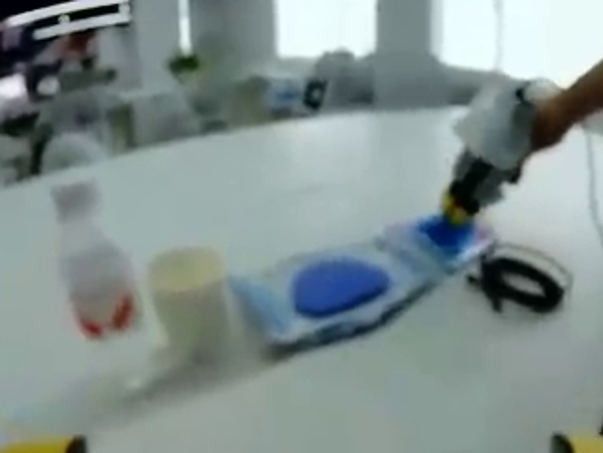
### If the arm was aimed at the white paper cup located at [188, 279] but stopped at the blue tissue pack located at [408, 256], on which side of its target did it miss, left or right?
right

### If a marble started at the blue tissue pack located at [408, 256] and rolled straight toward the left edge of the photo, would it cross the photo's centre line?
yes

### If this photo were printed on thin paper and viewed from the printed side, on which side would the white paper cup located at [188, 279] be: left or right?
left

